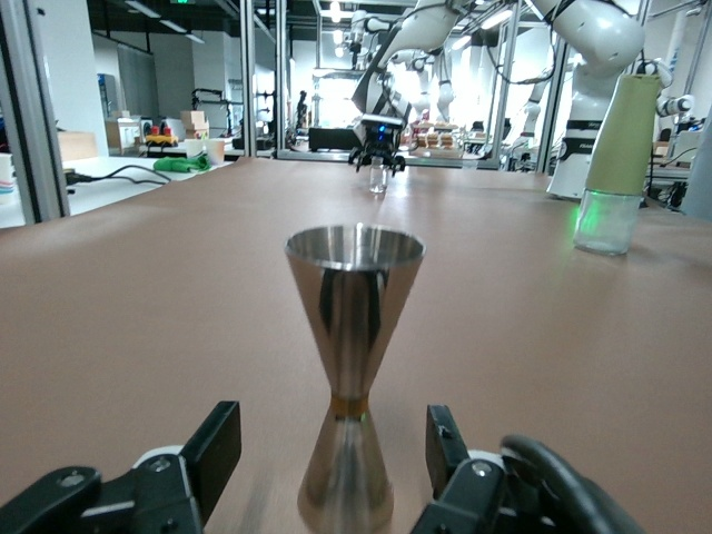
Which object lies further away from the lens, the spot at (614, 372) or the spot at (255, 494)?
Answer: spot at (614, 372)
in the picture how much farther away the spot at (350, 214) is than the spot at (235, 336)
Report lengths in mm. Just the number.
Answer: 454
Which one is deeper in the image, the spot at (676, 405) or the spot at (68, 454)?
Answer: spot at (676, 405)
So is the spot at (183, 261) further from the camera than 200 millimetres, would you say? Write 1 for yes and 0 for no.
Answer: 1
